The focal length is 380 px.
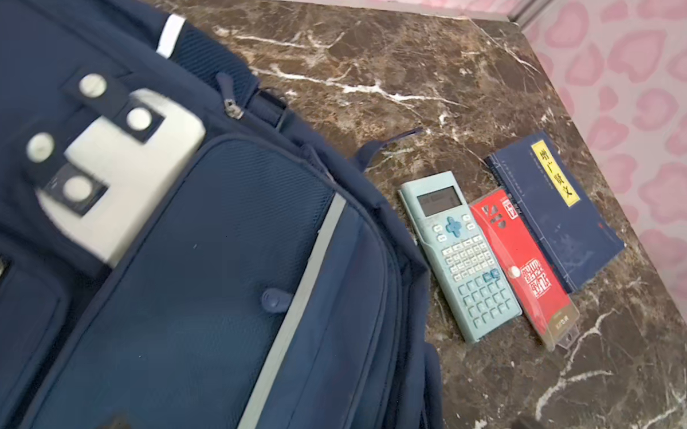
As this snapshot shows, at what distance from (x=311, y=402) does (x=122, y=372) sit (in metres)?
0.110

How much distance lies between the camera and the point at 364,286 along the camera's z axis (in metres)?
0.272

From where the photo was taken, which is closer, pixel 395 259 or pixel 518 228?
pixel 395 259

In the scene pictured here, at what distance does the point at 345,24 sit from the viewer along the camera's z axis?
19.28 inches

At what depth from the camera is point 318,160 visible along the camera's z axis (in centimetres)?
30.7

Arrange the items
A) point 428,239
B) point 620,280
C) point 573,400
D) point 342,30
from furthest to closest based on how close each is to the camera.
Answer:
point 620,280 > point 342,30 > point 573,400 > point 428,239

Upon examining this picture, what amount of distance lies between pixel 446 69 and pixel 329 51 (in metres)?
0.188

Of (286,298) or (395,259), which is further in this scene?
(395,259)

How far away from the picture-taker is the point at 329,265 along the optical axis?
0.266 meters

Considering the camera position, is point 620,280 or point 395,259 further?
point 620,280

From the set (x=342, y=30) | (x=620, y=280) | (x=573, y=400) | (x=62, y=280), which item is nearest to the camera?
(x=62, y=280)

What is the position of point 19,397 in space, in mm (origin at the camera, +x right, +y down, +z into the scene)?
(-161, 85, 178)

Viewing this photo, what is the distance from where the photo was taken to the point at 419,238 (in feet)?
1.318

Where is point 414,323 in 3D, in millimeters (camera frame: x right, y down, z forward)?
(50, 74, 281)

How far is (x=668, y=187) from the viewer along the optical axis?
0.632 meters

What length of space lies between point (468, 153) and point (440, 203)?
0.382 feet

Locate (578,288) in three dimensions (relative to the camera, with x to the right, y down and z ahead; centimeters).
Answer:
(28.4, 8.4, 48.6)

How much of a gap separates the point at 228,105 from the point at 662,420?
593mm

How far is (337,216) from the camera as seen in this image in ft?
0.932

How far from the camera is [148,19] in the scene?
29.1cm

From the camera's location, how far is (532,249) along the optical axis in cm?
47.8

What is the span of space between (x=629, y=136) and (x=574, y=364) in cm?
40.4

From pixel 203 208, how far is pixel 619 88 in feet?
2.313
